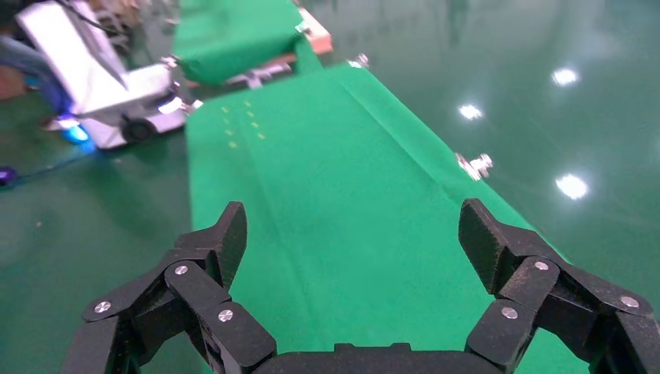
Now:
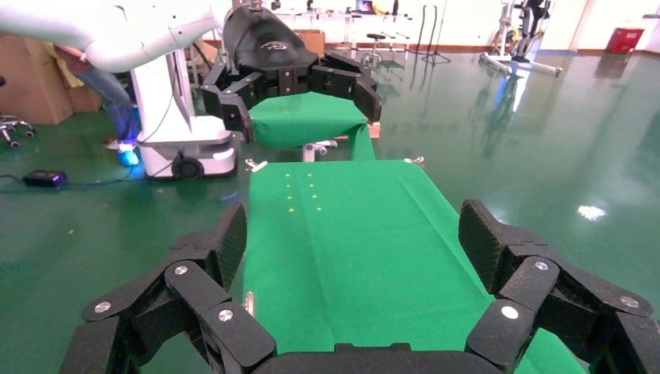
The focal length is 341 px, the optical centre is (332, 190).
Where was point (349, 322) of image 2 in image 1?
[304, 245]
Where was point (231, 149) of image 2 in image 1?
[177, 99]
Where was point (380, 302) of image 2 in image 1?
[333, 218]
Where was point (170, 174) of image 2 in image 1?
[122, 140]
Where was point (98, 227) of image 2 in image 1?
[64, 213]
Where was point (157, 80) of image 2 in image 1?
[66, 40]
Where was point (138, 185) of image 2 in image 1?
[93, 161]
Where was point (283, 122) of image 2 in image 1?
[215, 54]
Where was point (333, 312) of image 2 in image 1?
[286, 239]
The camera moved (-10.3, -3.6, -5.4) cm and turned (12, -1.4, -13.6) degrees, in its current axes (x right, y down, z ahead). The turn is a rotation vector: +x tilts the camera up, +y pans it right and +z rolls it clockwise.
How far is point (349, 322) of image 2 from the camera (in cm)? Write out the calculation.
In image 1: (304, 245)
Lens distortion: small
With the camera's turn undone = (304, 245) rotated by (-12, 1.4, 13.6) degrees = (289, 313)
Disparity in x = 289 − 349 = -60 px
Pixels from centre = 289 − 332 = -43 px
Depth = (focal length × move right − pixels from centre × move ahead) / disparity = (341 × (-10.3) − (-43) × (-5.4)) / (-60) = (-3512.3 − 232.2) / (-60) = -3744.5 / (-60) = 62.4 cm
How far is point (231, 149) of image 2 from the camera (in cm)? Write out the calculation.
In image 1: (177, 99)
Lens distortion: small
With the camera's turn undone = (177, 99) rotated by (-12, 1.4, 13.6) degrees = (209, 142)
Disparity in x = 209 − 231 = -22 px
Pixels from centre = 209 − 332 = -123 px
Depth = (focal length × move right − pixels from centre × move ahead) / disparity = (341 × (-10.3) − (-123) × (-5.4)) / (-22) = (-3512.3 − 664.2) / (-22) = -4176.5 / (-22) = 189.8 cm
